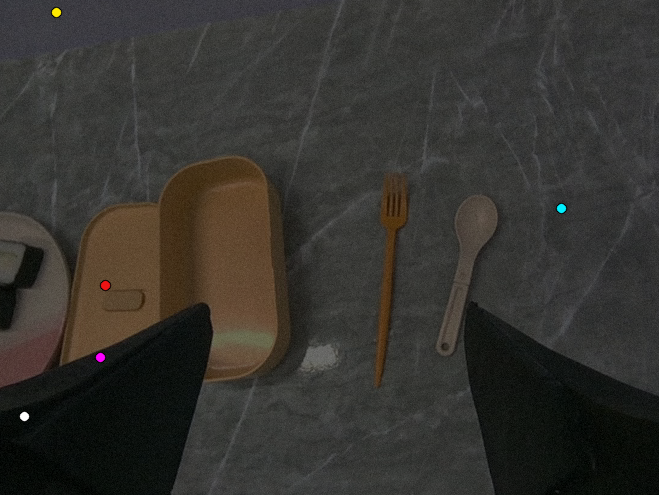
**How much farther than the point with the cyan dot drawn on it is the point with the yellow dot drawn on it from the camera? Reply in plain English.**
The offset in depth of the point with the yellow dot drawn on it relative to the point with the cyan dot drawn on it is 140 millimeters.

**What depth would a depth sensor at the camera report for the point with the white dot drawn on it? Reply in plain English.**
The range from the camera to the point with the white dot drawn on it is 68 millimeters.

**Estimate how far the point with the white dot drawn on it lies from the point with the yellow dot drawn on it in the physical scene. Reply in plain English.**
The point with the yellow dot drawn on it and the point with the white dot drawn on it are 586 millimeters apart.

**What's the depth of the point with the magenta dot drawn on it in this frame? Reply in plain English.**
From the viewpoint of this photo, the point with the magenta dot drawn on it is 101 millimeters away.

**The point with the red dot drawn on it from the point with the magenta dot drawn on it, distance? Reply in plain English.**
The vector from the point with the red dot drawn on it to the point with the magenta dot drawn on it has a length of 388 millimeters.

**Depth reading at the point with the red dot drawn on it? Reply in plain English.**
Judging by eye, the point with the red dot drawn on it is 453 millimeters from the camera.

